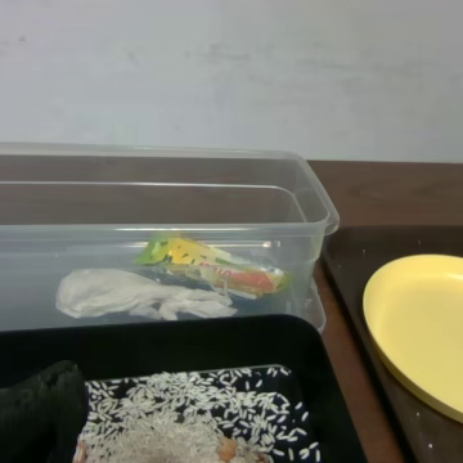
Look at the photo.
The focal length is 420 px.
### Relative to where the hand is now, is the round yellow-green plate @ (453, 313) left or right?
right

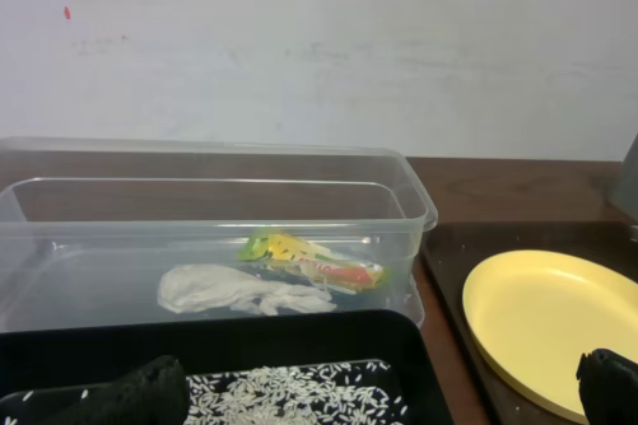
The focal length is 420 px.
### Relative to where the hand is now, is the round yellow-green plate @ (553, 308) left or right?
right

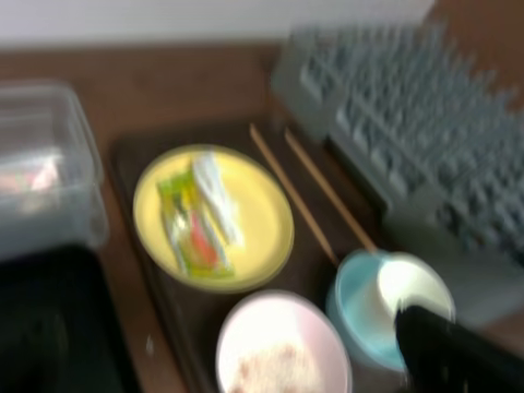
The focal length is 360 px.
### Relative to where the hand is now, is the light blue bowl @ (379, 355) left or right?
right

